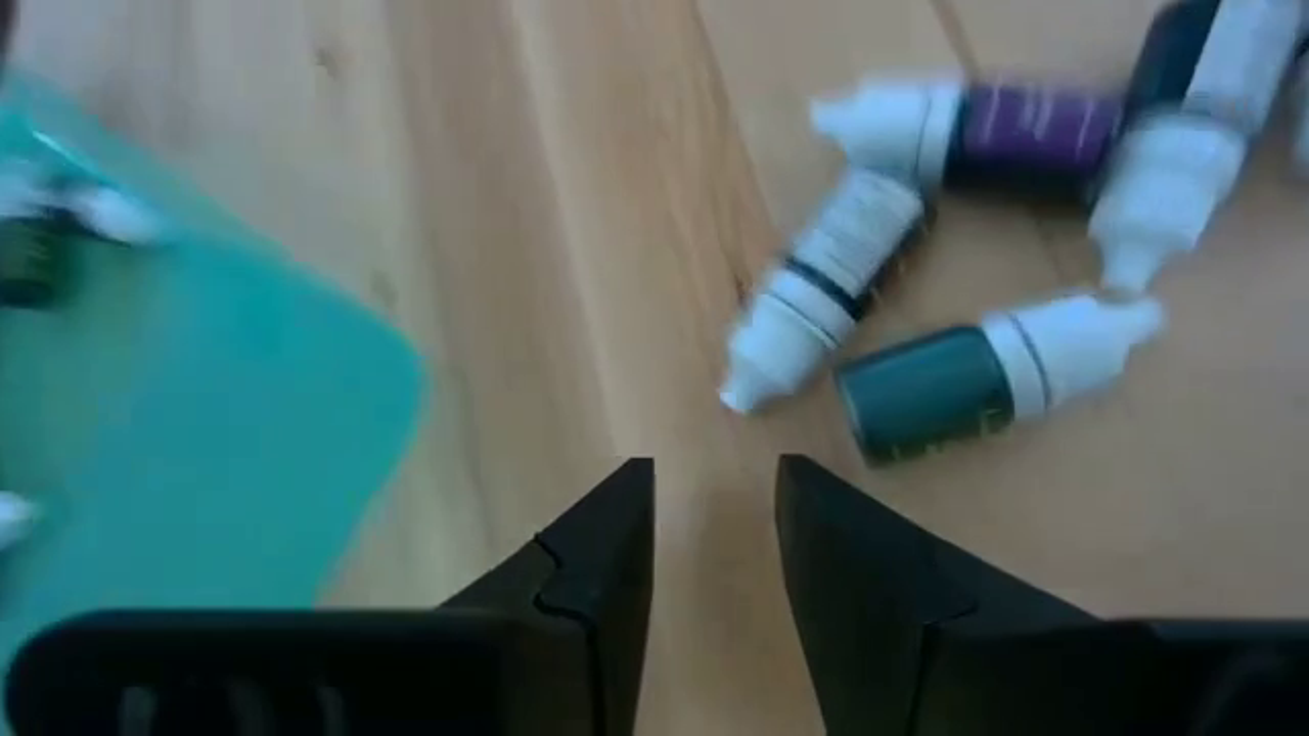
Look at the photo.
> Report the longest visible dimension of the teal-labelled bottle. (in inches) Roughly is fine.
2 inches
